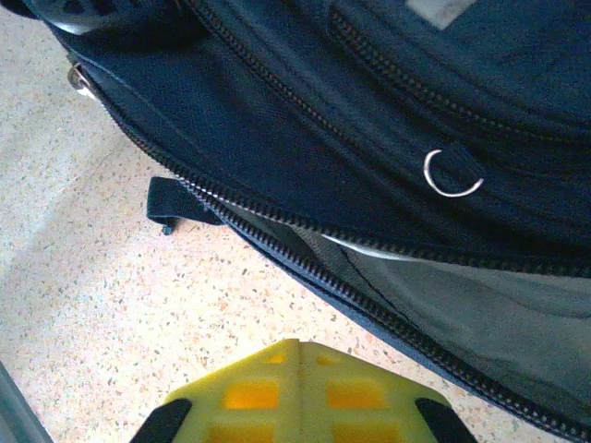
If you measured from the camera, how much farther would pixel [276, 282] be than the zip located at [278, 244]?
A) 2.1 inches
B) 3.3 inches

B

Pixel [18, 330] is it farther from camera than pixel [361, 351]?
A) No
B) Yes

B

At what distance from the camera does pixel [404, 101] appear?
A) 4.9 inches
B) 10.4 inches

A

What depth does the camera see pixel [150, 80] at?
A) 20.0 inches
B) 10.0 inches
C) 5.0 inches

C

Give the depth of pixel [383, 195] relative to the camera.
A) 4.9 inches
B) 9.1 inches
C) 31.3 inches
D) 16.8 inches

A

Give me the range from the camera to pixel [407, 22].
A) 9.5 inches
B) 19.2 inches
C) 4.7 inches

C

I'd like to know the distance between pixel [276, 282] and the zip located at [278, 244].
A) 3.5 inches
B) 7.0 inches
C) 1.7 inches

A

